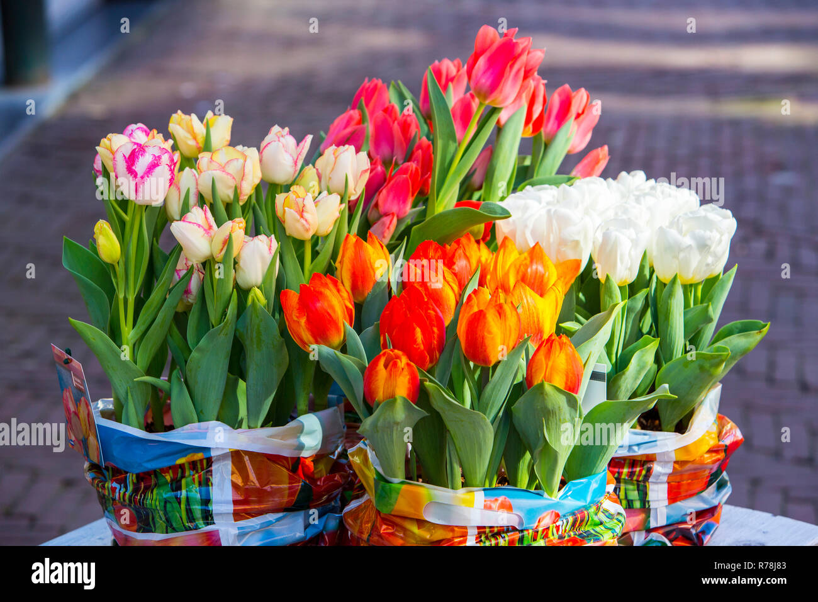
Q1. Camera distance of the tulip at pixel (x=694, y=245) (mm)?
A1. 1211 mm

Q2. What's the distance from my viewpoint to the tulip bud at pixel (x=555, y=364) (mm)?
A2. 1087 mm

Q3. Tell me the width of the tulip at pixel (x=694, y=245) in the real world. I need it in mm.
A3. 60 mm

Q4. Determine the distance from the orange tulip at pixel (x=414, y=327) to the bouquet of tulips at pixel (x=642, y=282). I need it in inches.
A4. 11.0 in

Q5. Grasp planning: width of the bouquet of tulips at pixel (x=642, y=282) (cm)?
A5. 21.2 cm

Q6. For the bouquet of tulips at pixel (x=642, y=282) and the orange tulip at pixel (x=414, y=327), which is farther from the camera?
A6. The bouquet of tulips

